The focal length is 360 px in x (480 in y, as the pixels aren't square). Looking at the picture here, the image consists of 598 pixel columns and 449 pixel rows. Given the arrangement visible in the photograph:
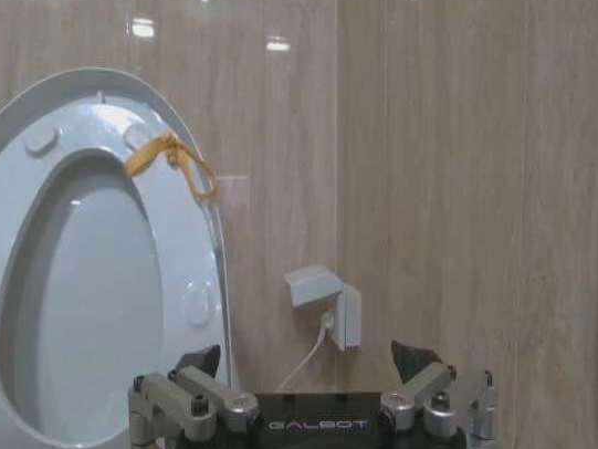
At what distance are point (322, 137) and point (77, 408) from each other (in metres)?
0.64

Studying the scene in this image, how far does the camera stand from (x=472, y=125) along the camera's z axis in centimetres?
46.1

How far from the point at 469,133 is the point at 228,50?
577mm

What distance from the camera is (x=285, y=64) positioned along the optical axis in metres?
0.87

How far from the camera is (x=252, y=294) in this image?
817mm

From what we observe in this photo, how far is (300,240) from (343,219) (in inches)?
4.33

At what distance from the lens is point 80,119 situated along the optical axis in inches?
20.66

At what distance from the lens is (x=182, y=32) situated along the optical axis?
819 millimetres

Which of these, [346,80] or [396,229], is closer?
[396,229]

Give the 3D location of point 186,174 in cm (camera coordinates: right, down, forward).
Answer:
(-16.6, -5.5, 52.6)

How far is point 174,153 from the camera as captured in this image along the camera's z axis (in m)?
0.53

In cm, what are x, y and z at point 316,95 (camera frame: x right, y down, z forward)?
(4.2, -23.5, 88.7)

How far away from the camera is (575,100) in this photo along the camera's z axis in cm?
33.2

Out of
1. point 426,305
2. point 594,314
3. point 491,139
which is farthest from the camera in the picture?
point 426,305

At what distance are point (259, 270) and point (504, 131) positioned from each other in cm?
55.0

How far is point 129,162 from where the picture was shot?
1.695 ft

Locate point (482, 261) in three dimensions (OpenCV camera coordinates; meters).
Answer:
(0.223, 0.034, 0.437)

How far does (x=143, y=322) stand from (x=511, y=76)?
1.768ft

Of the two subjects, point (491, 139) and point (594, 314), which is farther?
point (491, 139)

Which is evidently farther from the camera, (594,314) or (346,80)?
(346,80)

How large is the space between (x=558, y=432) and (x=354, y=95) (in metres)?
0.63

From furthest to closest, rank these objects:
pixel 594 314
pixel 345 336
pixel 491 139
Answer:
1. pixel 345 336
2. pixel 491 139
3. pixel 594 314

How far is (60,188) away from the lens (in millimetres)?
516
